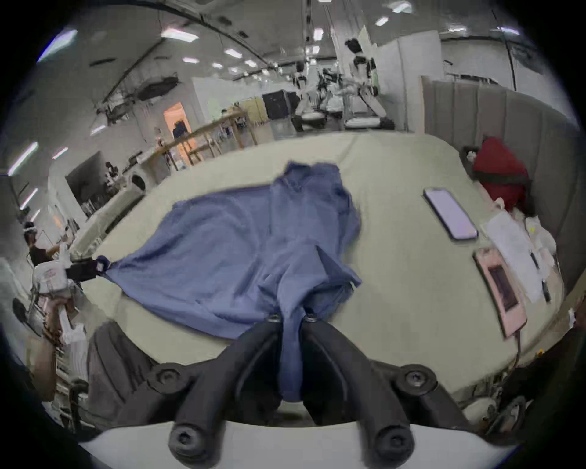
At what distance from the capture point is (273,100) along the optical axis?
6135 mm

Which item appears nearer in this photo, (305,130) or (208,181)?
(208,181)

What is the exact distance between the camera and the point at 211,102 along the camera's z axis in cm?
525.5

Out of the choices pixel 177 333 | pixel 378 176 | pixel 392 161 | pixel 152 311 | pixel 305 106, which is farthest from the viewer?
pixel 305 106

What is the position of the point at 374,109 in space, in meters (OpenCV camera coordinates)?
(1.115, -1.709, 1.795)

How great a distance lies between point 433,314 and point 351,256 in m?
0.155

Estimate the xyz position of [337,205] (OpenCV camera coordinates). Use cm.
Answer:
(8.7, -5.7, 33.3)

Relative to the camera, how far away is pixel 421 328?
6.23 inches

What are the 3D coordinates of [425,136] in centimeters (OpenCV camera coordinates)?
(73.5, -55.0, 67.5)

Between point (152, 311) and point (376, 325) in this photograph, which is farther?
point (152, 311)

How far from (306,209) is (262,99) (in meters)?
8.095

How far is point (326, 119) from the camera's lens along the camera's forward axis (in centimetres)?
324.2

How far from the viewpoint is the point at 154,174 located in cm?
201.9

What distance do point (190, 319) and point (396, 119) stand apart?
12.955ft

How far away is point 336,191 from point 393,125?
2.381 metres

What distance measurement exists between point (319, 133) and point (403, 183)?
3.200 metres

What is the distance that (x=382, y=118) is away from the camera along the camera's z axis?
1792 millimetres

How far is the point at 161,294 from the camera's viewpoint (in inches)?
10.50

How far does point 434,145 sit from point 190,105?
779.6 centimetres

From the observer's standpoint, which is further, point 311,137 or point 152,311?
point 311,137

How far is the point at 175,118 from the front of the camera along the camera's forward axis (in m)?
5.077

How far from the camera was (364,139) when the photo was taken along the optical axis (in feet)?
2.406

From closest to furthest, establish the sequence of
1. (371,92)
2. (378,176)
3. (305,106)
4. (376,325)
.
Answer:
(376,325), (378,176), (371,92), (305,106)
